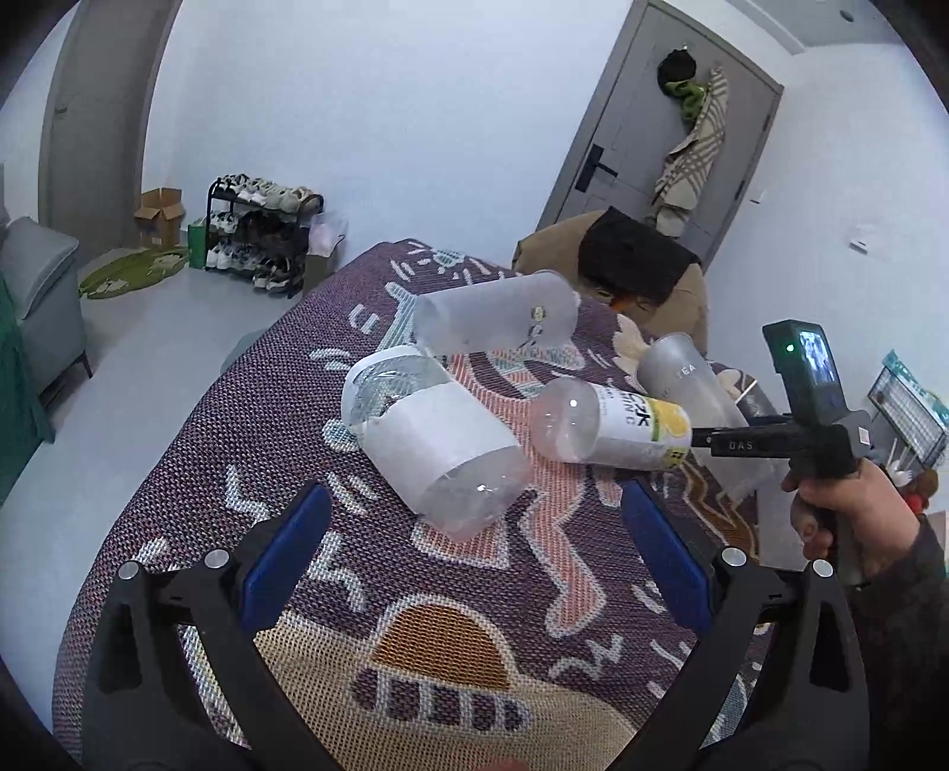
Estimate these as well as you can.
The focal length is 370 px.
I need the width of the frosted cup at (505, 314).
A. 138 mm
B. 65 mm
B
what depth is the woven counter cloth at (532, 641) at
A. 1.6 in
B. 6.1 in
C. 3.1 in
B
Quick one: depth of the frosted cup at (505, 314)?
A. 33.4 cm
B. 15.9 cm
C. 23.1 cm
A
